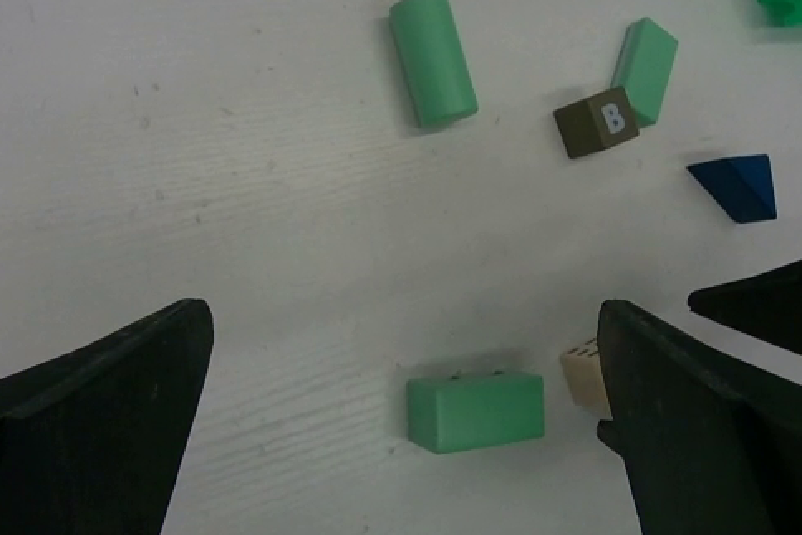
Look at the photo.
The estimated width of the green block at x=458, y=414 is 3.1 centimetres.
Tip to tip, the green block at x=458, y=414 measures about 6.3 centimetres.
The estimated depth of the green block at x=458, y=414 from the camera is 28.3 centimetres.
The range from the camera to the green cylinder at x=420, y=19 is 29.9 centimetres.
